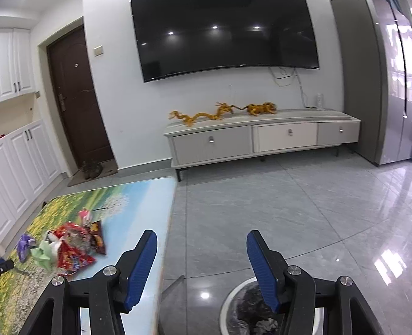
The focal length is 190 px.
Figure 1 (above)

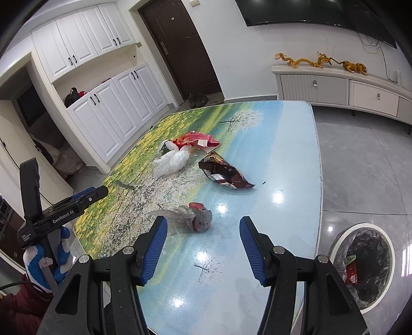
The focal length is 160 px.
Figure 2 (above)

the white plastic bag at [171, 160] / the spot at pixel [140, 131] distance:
197 centimetres
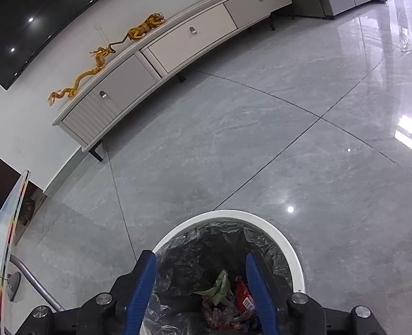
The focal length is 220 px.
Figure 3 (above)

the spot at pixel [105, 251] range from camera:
80 centimetres
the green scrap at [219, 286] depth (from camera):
36 centimetres
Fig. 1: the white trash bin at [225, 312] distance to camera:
35 centimetres
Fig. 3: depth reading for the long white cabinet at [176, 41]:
116 centimetres
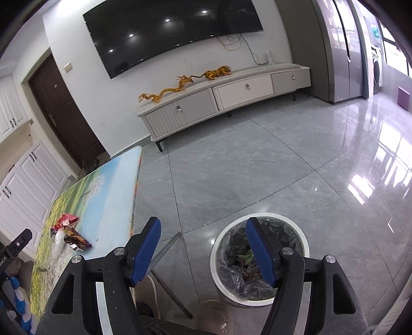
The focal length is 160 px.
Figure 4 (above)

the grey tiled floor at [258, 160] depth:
94 centimetres
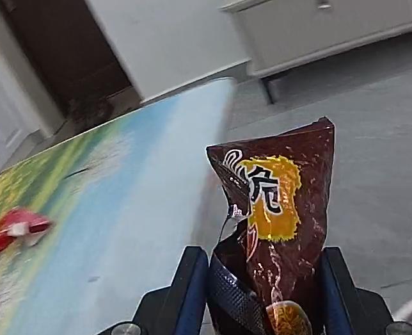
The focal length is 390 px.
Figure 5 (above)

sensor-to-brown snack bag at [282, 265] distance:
10 centimetres
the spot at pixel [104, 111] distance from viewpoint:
221 centimetres
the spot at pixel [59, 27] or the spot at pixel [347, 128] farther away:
the spot at pixel [59, 27]
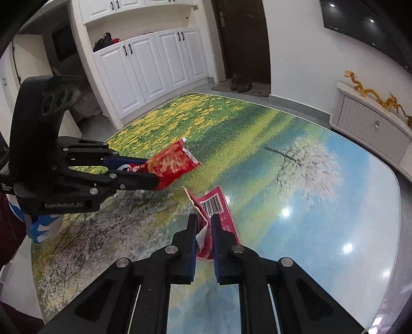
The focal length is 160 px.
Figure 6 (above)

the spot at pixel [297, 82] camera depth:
95 centimetres
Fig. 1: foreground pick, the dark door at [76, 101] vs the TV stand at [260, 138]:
the TV stand
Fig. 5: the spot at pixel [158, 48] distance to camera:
170 centimetres
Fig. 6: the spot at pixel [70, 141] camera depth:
14 centimetres
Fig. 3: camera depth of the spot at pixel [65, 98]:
124 centimetres
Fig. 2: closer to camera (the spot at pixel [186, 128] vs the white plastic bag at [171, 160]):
the white plastic bag at [171, 160]
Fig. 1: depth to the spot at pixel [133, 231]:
38 centimetres
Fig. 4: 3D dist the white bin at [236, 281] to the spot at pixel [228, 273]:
3 centimetres
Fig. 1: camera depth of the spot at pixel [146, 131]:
161 centimetres
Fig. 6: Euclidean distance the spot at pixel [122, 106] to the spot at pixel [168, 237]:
172 centimetres
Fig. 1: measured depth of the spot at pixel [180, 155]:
141 centimetres
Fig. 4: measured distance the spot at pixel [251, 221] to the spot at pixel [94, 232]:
34 centimetres
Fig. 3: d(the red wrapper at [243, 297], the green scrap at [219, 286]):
5 centimetres
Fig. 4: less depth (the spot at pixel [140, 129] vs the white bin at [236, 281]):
the white bin at [236, 281]
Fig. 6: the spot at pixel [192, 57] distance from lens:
165 centimetres
